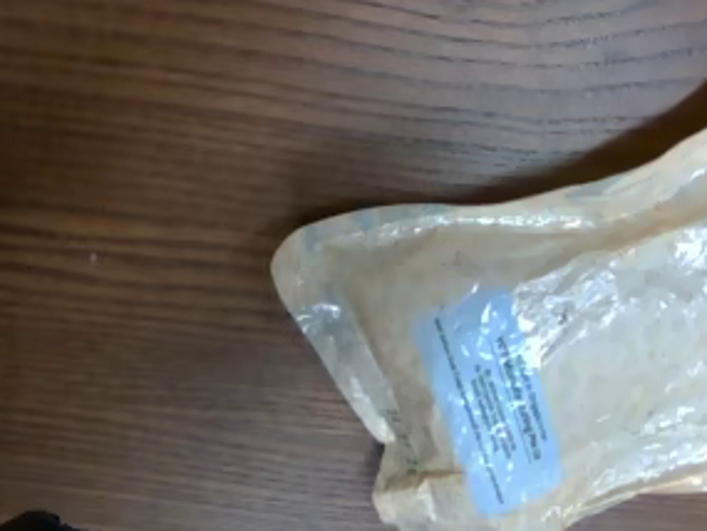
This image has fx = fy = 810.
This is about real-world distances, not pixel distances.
distance the point at x=497, y=440 to the point at x=683, y=271:
8.2 cm
depth at the point at x=269, y=254:
28.6 cm
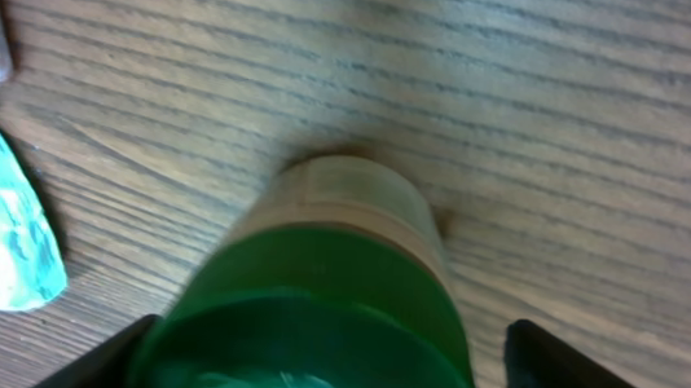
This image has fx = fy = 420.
distance the point at x=73, y=331 to the point at x=548, y=57:
21.4 cm
depth at the point at x=320, y=175:
12.6 cm
